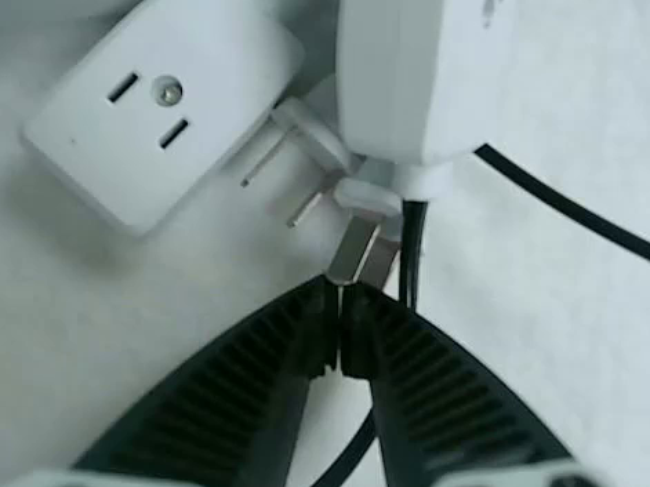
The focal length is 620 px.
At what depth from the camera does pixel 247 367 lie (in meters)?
0.106

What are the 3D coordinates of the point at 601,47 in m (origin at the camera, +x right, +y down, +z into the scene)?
(0.065, -0.046, 0.140)

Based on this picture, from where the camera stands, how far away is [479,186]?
0.137 meters

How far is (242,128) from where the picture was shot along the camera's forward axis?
4.54 inches

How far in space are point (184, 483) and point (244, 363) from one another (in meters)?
0.027

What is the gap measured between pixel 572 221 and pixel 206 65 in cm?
8.6

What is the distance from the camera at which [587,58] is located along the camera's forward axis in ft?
0.458

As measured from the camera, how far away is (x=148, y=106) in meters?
0.114

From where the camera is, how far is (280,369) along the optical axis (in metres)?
0.107

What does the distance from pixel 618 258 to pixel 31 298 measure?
0.127 m

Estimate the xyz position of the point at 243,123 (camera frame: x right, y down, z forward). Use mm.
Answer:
(-15, -22, 115)

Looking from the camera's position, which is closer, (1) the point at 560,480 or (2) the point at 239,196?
(1) the point at 560,480

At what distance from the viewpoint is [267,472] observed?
3.75 inches

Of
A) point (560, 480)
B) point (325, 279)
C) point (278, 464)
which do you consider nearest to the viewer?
point (560, 480)

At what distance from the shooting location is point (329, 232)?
0.444 ft

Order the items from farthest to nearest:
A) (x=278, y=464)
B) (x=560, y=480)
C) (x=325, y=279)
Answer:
(x=325, y=279) → (x=278, y=464) → (x=560, y=480)

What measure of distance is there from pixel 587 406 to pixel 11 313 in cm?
12.4

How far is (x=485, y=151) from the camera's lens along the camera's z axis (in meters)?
0.130

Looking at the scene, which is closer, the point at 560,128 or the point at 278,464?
the point at 278,464

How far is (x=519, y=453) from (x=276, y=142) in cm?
7.6

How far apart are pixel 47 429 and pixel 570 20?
144mm

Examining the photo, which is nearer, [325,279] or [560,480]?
[560,480]

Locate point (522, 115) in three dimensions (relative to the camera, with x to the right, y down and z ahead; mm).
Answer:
(45, -29, 139)
